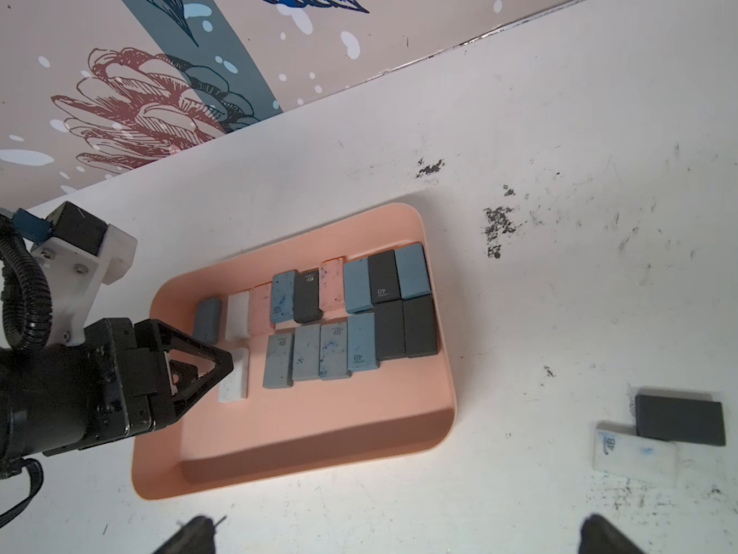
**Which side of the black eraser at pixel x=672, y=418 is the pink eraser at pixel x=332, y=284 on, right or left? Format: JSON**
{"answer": "left"}

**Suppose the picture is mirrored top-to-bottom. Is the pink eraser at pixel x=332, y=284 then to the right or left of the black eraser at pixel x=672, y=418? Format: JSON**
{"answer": "left"}

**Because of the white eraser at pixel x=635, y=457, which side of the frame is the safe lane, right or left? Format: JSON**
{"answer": "left"}

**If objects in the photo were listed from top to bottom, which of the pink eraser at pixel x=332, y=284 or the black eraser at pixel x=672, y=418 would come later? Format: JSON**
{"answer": "the black eraser"}

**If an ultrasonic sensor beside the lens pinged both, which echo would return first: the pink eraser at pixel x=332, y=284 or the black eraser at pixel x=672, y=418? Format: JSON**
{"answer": "the black eraser"}

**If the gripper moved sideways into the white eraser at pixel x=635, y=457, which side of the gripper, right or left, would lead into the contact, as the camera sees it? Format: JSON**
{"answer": "right"}

